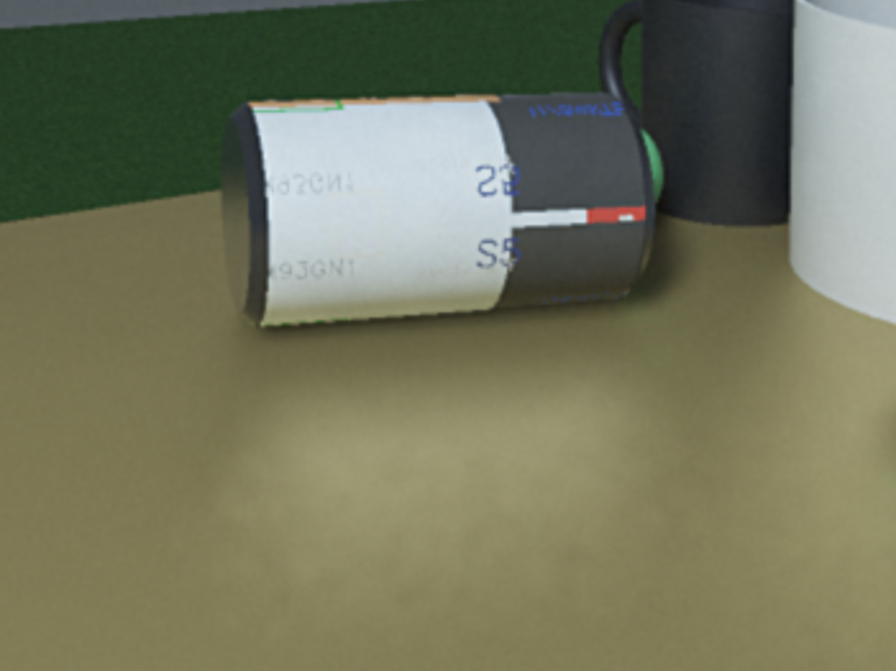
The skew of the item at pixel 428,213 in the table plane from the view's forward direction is 74°.
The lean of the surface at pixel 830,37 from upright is 4°.
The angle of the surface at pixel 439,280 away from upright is 26°.
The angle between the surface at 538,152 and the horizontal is 48°.
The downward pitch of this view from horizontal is 21°.
